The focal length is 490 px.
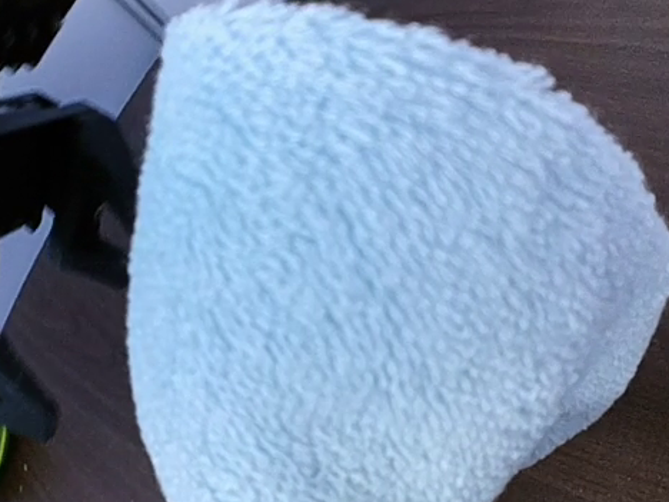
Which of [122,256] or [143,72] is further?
[143,72]

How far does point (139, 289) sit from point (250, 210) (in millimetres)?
21

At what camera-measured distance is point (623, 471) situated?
0.580 ft

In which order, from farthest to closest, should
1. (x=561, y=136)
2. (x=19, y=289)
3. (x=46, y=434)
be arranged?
1. (x=19, y=289)
2. (x=46, y=434)
3. (x=561, y=136)

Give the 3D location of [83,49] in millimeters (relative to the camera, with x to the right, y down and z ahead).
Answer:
(-348, -290, 581)

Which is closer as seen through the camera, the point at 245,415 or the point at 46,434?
the point at 245,415

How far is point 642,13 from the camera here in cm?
27.8

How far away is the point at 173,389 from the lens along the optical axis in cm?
5.9

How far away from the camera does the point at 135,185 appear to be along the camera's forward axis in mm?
159

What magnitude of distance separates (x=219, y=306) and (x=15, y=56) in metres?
0.111

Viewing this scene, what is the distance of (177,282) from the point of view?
0.192 feet

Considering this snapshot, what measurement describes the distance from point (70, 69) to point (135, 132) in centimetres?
17.2

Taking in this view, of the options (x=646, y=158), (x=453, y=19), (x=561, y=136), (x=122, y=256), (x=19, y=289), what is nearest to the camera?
(x=561, y=136)

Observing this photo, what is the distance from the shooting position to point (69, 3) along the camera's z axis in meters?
0.110

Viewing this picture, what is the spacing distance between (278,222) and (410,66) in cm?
2.3

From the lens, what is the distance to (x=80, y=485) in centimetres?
32.4

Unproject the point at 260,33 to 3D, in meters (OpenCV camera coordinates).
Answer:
(-0.008, -0.025, 0.051)

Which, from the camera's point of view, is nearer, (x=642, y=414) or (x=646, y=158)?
(x=642, y=414)

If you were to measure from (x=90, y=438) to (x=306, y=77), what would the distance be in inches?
15.36

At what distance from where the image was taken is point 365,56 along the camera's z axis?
50 mm

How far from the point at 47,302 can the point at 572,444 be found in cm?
50.8

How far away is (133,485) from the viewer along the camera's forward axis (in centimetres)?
29.9

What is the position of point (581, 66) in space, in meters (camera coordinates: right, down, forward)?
(0.168, -0.125, 0.285)
